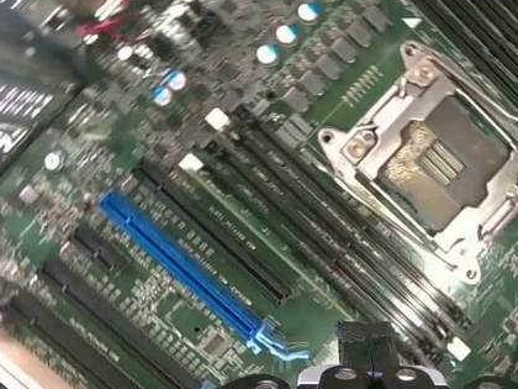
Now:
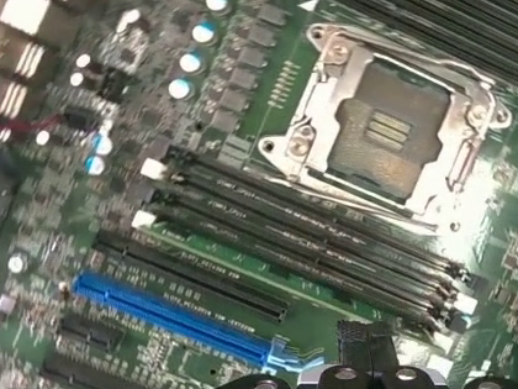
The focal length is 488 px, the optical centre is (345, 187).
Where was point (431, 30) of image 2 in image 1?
[514, 85]
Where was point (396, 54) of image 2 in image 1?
[475, 97]
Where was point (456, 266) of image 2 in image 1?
[460, 311]
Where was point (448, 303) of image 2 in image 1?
[441, 342]
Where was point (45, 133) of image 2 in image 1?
[128, 50]
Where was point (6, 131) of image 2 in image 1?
[94, 35]
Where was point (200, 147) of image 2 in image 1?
[264, 115]
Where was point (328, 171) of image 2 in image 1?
[375, 180]
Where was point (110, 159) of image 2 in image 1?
[177, 96]
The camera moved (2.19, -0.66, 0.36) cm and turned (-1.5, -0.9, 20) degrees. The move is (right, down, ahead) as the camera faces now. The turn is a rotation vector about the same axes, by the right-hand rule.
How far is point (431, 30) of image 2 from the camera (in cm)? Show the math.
In image 1: (514, 85)
Lens distortion: small
Corrected for the turn = (514, 85) rotated by (1.5, 0.9, -20) degrees = (476, 18)
Disparity in x = 476 - 431 = 45 px
Pixels from centre = 476 - 345 = 131 px
Depth = (focal length * move right - pixels from centre * move ahead) / disparity = (488 * 2.19 - 131 * 0.36) / 45 = (1068.72 - 47.16) / 45 = 1021.56 / 45 = 22.7 cm
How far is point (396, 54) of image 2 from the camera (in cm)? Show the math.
In image 1: (475, 97)
Lens distortion: small
Corrected for the turn = (475, 97) rotated by (1.5, 0.9, -20) degrees = (443, 43)
Disparity in x = 443 - 396 = 47 px
Pixels from centre = 443 - 345 = 98 px
Depth = (focal length * move right - pixels from centre * move ahead) / disparity = (488 * 2.19 - 98 * 0.36) / 47 = (1068.72 - 35.28) / 47 = 1033.44 / 47 = 22.0 cm
